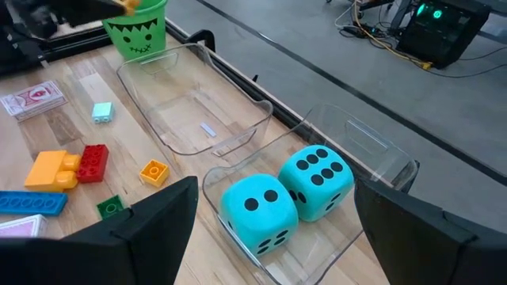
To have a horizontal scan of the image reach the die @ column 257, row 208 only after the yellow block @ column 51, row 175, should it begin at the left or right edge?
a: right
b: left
b: left
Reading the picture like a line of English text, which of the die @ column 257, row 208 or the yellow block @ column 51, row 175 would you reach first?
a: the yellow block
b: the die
a: the yellow block
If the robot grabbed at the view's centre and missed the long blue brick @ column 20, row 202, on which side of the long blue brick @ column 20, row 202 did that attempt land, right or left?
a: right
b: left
a: right
